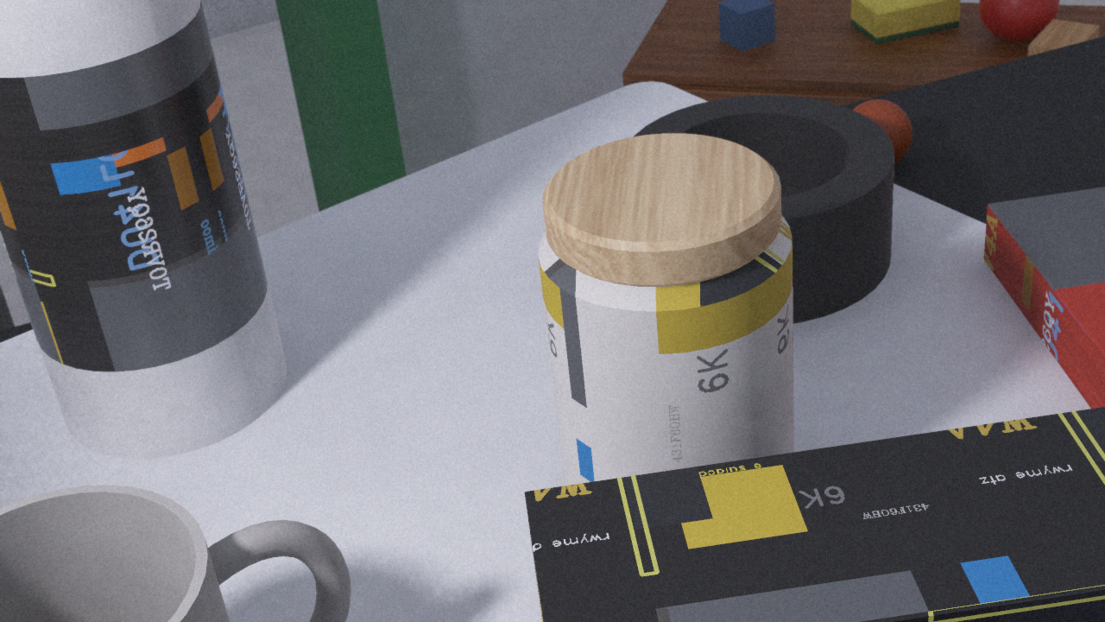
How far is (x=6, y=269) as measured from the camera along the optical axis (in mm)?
2534

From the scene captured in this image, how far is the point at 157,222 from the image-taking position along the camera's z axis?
51.2 cm

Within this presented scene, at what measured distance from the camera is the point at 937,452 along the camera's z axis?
408mm

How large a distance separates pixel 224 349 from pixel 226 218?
1.96 inches

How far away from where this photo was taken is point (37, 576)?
42.0 centimetres

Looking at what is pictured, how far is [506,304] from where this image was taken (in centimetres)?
62.5

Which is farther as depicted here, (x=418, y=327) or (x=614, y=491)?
(x=418, y=327)

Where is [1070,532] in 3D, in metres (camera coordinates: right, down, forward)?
(0.130, 0.056, 0.377)

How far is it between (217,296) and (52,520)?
0.14 m

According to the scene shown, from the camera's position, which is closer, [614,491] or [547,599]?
[547,599]

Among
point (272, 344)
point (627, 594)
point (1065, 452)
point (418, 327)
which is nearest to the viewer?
point (627, 594)

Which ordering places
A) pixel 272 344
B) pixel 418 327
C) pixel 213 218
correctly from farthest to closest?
1. pixel 418 327
2. pixel 272 344
3. pixel 213 218

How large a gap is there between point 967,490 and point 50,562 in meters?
0.25

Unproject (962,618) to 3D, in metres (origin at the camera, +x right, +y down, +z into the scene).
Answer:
(0.099, 0.074, 0.361)

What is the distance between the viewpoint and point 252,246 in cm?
55.8

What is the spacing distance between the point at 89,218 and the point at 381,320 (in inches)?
5.97

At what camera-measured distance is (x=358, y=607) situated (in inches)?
18.97

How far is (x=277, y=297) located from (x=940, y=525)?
34.8 cm

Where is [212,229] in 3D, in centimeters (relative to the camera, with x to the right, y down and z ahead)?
(-12.0, -2.9, 53.0)

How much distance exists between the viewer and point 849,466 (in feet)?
1.33

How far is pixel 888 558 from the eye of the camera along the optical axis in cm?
37.6

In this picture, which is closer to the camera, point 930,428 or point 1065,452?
point 1065,452

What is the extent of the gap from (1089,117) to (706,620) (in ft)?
1.46
